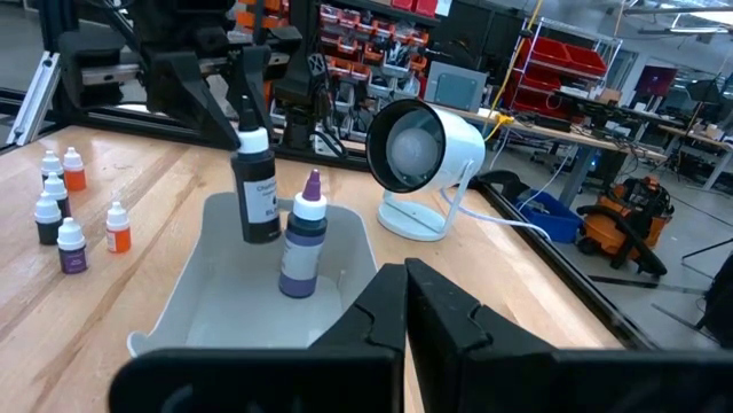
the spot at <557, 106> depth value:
366.2 cm
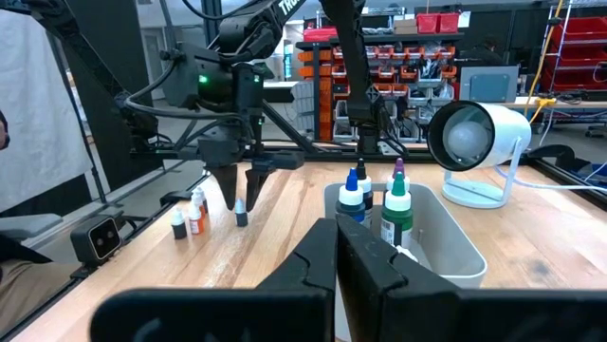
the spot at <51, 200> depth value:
203.9 cm
